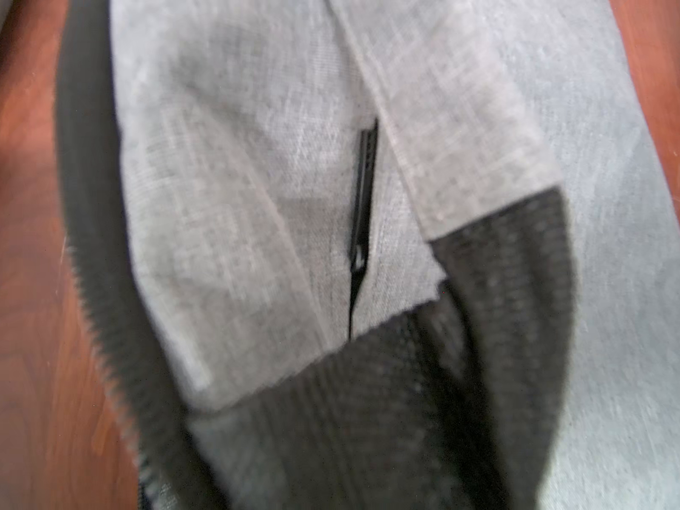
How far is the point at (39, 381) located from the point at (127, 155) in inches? They're about 6.5in apart.
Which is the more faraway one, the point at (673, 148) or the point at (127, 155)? Looks like the point at (673, 148).
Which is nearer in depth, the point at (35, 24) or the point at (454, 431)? The point at (454, 431), it seems.
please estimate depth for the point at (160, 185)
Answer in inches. That's 2.5in.
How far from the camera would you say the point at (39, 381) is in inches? The point at (39, 381) sits about 6.0in away.
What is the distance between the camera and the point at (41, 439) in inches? About 5.8in.
